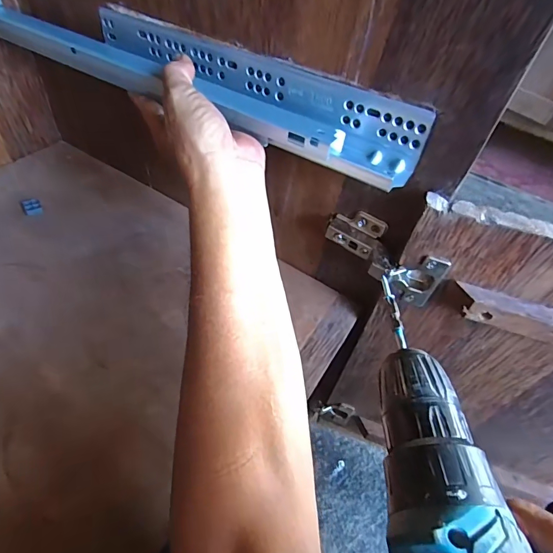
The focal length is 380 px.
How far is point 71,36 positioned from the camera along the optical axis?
14.84 inches

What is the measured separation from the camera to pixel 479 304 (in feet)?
1.06

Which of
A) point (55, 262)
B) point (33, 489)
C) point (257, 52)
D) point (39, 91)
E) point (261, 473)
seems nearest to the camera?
point (261, 473)

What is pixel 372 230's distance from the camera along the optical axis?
1.201 ft

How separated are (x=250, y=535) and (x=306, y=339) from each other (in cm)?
21.7

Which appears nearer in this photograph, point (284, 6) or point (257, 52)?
point (284, 6)

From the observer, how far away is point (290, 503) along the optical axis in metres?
0.22

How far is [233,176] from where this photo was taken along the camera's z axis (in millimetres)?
280

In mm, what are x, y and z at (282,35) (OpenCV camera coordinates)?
(5, -191, 301)

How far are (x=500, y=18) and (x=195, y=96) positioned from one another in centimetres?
20.0

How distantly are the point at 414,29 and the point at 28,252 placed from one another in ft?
1.42

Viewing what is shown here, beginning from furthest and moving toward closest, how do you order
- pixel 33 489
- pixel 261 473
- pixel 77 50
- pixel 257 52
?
pixel 77 50
pixel 257 52
pixel 33 489
pixel 261 473

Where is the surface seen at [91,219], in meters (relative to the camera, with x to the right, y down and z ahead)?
(-0.235, -0.072, 0.477)

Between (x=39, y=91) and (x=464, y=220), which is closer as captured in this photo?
(x=464, y=220)

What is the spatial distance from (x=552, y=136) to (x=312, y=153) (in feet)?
3.81

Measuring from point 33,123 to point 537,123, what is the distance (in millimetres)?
1233

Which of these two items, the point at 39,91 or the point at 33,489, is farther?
the point at 39,91

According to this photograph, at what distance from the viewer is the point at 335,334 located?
0.41m

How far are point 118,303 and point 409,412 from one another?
0.31 metres

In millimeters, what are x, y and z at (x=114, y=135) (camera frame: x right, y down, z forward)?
(-245, -213, 570)

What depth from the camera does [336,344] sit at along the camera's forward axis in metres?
0.40

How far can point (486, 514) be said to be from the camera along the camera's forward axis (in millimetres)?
143

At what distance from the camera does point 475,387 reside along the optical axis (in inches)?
17.36
